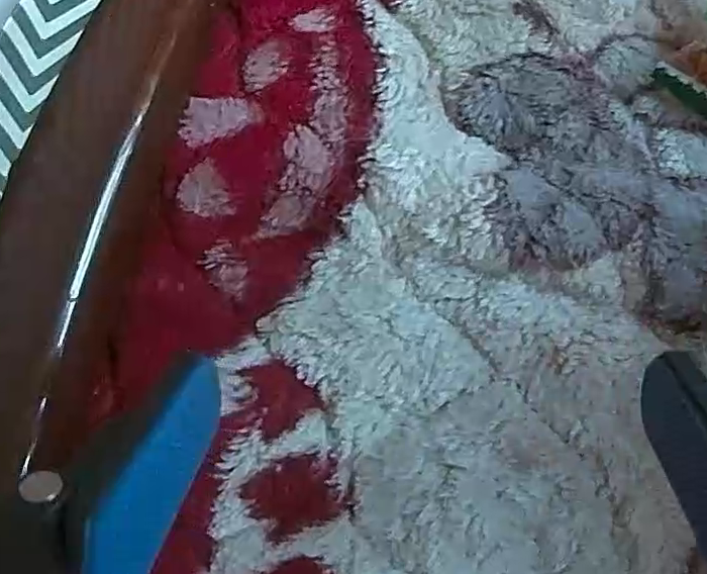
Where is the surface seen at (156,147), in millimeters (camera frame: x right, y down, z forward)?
(-66, -44, 195)

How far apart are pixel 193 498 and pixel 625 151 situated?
174mm

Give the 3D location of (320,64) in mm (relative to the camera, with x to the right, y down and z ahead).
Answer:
(-12, -76, 204)

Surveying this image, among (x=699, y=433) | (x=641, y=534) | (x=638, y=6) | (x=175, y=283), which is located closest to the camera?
(x=699, y=433)

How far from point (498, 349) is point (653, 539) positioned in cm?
7.4

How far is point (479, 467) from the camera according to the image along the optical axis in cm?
16.3

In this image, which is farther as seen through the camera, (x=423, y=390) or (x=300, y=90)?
(x=300, y=90)

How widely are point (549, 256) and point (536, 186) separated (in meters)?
0.022

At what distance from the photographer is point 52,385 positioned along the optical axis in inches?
6.38

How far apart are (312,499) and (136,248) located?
0.093 meters

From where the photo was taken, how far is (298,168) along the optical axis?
0.609 feet

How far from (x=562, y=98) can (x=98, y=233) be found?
157 mm

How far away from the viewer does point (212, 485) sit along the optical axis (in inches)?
6.55

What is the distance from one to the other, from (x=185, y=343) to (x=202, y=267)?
2.4 centimetres

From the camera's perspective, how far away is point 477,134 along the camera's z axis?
0.624 feet

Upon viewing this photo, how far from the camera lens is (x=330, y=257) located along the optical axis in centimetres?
18.1

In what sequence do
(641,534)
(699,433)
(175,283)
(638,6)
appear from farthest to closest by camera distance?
(638,6) > (175,283) > (641,534) > (699,433)

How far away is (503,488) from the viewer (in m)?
0.161

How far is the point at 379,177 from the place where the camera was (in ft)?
0.592

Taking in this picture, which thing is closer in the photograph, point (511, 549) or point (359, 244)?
point (511, 549)

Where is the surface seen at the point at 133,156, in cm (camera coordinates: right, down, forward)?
(-7.1, -4.0, 18.7)

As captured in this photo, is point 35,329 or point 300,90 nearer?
point 35,329

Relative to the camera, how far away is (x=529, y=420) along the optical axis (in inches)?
6.55
